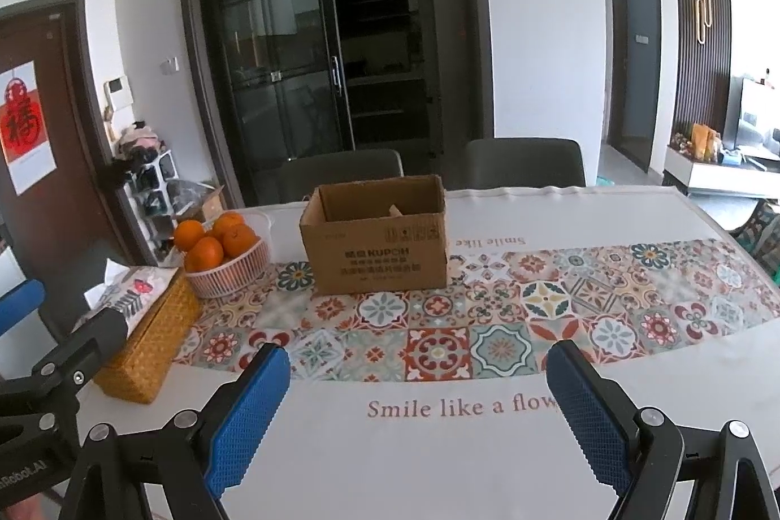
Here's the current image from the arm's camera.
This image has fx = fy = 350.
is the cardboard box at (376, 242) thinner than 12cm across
No
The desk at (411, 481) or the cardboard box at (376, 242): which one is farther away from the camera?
cardboard box
